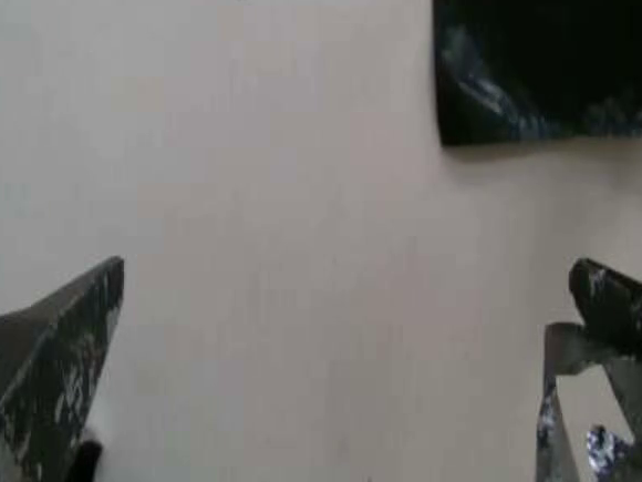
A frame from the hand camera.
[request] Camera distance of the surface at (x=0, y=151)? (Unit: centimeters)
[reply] 47.3 cm.
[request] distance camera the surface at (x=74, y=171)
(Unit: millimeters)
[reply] 470 mm.
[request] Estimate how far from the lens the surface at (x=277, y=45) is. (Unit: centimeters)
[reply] 44.3 cm.
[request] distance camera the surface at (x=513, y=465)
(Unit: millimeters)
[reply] 488 mm.
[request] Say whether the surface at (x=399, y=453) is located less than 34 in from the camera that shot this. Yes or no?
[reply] Yes.
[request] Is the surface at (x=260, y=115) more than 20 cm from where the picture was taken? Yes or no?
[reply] Yes.
